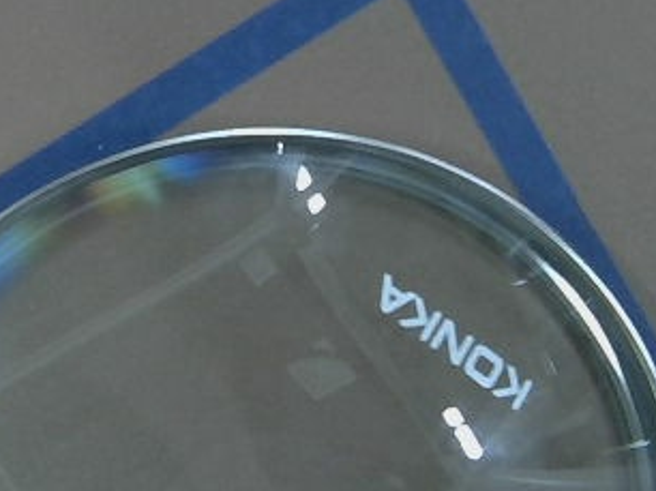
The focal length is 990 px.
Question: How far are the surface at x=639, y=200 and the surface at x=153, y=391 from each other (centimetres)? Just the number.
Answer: 11.0

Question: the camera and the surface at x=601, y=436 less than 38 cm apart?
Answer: Yes.

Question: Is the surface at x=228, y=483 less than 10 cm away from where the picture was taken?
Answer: No.

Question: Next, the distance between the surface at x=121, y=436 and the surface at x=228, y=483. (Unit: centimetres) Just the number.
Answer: 2.5

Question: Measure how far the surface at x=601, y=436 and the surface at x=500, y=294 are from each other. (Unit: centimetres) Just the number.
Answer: 3.8

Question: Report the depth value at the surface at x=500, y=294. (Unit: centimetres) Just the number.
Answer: 21.3

